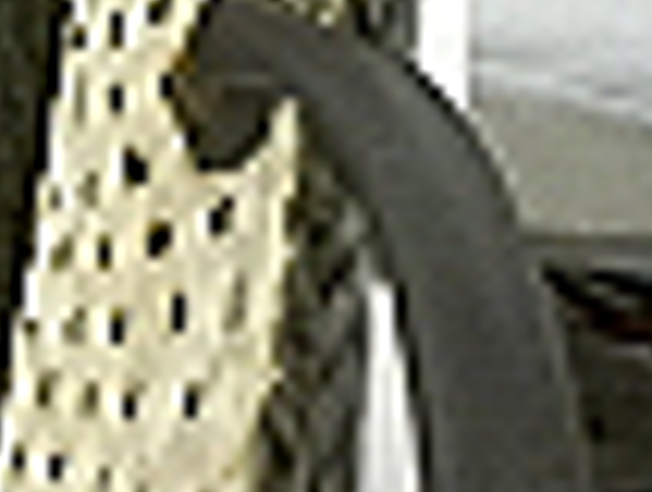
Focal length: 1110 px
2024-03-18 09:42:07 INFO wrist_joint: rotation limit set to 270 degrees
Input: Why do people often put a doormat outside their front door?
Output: It lets people wipe dirt off their shoes before going inside.
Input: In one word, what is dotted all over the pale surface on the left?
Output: Holes
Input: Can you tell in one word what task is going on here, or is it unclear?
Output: Unclear
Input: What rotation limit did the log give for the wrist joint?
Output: 270 degrees
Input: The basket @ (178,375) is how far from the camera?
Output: About 176 millimeters from the camera.
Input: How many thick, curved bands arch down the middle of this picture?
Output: There is one thick curved band.
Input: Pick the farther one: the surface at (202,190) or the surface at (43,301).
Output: The surface at (43,301), it's more distant.
